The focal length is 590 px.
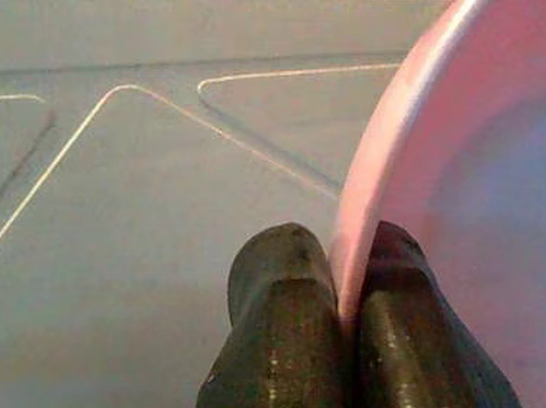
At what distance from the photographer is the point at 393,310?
0.066 meters

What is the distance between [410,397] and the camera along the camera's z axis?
0.059 meters

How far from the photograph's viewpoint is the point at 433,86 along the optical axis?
7.4cm

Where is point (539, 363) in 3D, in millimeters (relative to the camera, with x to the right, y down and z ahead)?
(62, 37, 133)

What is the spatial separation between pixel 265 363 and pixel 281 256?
0.019 meters

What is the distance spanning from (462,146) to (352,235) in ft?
0.158

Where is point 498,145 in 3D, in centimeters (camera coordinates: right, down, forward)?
(4.5, -1.2, 11.6)

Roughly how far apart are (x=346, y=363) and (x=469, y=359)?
0.045 ft

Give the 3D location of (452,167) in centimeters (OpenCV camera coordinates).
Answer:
(3.5, -0.7, 11.4)

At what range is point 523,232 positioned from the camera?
0.404 ft

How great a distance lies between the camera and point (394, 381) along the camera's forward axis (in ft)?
0.199

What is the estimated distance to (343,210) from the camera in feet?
0.266

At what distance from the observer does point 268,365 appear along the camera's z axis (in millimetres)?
61

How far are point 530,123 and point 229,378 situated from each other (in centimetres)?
8.4

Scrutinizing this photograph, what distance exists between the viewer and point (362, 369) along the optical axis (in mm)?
66

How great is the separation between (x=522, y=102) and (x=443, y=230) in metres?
0.029

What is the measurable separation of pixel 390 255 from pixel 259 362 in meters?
0.024

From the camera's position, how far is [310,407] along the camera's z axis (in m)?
0.057
